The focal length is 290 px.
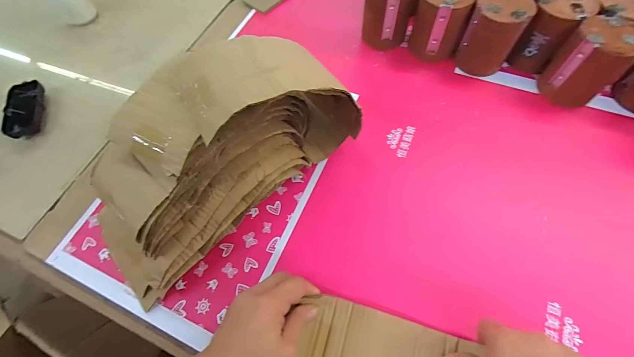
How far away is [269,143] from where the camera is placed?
0.37m

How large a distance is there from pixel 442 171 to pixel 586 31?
25.4cm

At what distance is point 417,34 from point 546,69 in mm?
205

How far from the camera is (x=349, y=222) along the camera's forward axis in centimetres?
41.1

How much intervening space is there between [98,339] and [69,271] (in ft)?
0.77

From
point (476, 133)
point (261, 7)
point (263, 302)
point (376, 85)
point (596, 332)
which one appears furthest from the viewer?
point (261, 7)

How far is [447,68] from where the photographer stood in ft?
1.63

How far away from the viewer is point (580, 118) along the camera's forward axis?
442mm

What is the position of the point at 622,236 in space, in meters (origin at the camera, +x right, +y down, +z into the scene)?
(0.378, 0.072, 0.364)

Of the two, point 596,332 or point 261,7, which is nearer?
point 596,332

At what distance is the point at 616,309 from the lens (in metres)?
0.33

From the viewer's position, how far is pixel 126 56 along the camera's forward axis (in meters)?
0.57

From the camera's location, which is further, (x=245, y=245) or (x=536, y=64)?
(x=536, y=64)

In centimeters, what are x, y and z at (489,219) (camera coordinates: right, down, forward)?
(22.6, 5.4, 38.6)

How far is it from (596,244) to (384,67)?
0.39 metres

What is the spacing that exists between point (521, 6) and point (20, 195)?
0.80 metres

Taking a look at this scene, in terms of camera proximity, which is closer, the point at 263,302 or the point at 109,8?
the point at 263,302

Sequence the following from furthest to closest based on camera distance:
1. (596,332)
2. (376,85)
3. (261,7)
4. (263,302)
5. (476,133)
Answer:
(261,7) → (376,85) → (476,133) → (596,332) → (263,302)

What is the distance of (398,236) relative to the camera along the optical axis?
1.336 feet

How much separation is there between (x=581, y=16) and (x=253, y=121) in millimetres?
462

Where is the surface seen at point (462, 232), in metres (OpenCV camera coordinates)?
(0.194, 0.072, 0.392)

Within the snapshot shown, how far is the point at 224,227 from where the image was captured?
349 millimetres

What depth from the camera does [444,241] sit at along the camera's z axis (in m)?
0.40
